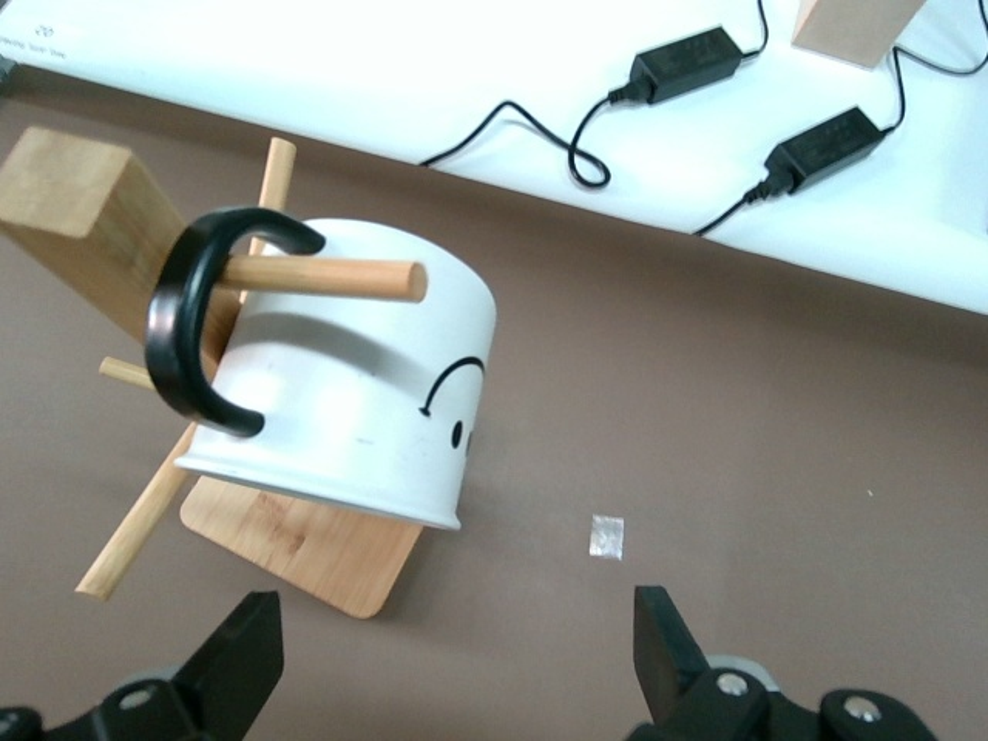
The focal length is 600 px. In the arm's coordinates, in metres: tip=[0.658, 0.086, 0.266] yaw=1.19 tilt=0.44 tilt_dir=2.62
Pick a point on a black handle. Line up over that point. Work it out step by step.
Black handle: at (193, 266)
Spot straight below the gripper: (462, 599)
Gap right in the image ≈ -0.066 m
Gap up in the image ≈ 0.078 m
Image right, in the arm's axes = (cos(yaw), sin(yaw)) = (cos(1.19), sin(1.19)) = (0.372, 0.928)
Image up, in the arm's axes = (-sin(yaw), cos(yaw)) = (-0.928, 0.372)
Move = gap right × image right + gap up × image up = -0.066 × (0.372, 0.928) + 0.078 × (-0.928, 0.372) = (-0.097, -0.032) m
Target = tip + move = (0.658, 0.086) + (-0.097, -0.032) = (0.561, 0.054) m
Distance to move = √((-0.097)² + (-0.032)²) = 0.102 m
Already lined up (within 0.02 m)? 0.102 ≥ 0.02, so no
